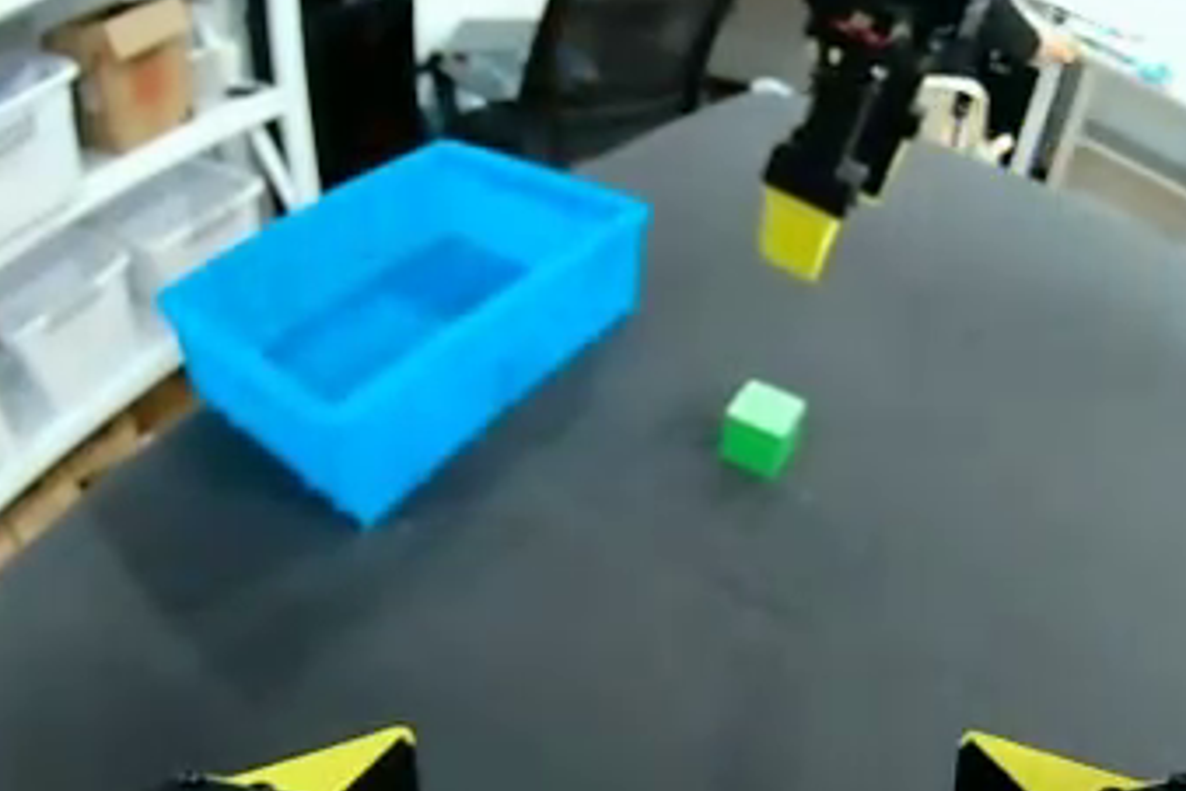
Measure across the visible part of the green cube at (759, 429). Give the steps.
Physical span ≈ 4.4 cm
Endpoints: (742, 470), (778, 386)
Span in the image = √((778 − 742)² + (470 − 386)²) = 91 px
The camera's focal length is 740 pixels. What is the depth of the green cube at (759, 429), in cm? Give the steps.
Depth = focal length × physical span / span in the image = 740 × 4.4 / 91 = 35.8 cm
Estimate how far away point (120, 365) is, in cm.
112.8
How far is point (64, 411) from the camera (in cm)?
104.0
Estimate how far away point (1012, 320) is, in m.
0.503
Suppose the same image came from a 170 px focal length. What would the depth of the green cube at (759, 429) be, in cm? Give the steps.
Depth = focal length × physical span / span in the image = 170 × 4.4 / 91 = 8.2 cm
